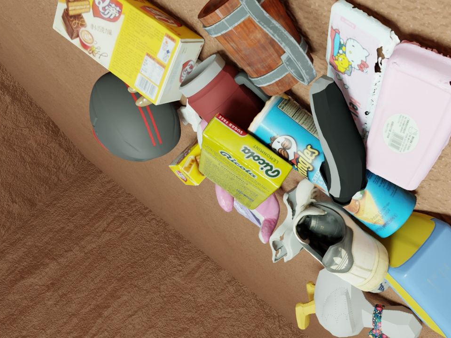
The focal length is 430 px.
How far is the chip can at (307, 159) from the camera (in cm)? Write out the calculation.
Edge pixels: (262, 110), (405, 223)
Physical span across the line of sight ≈ 24.1 cm
Span in the image = √((405 - 262)² + (223 - 110)²) = 182 px
Distance = focal length · physical span / span in the image = 430 · 24.1 / 182 = 56.9 cm
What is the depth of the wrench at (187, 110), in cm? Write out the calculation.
Edge pixels: (196, 61), (196, 132)
Physical span across the line of sight ≈ 13.4 cm
Span in the image = 132 - 61 = 71 px
Distance = focal length · physical span / span in the image = 430 · 13.4 / 71 = 81.2 cm
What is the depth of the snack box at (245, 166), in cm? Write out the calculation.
Edge pixels: (203, 129), (280, 187)
Physical span across the line of sight ≈ 13.9 cm
Span in the image = √((280 - 203)² + (187 - 129)²) = 96 px
Distance = focal length · physical span / span in the image = 430 · 13.9 / 96 = 62.3 cm
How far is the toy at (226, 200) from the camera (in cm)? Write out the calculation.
Edge pixels: (197, 131), (278, 219)
Physical span across the line of sight ≈ 21.6 cm
Span in the image = √((278 - 197)² + (219 - 131)²) = 120 px
Distance = focal length · physical span / span in the image = 430 · 21.6 / 120 = 77.4 cm
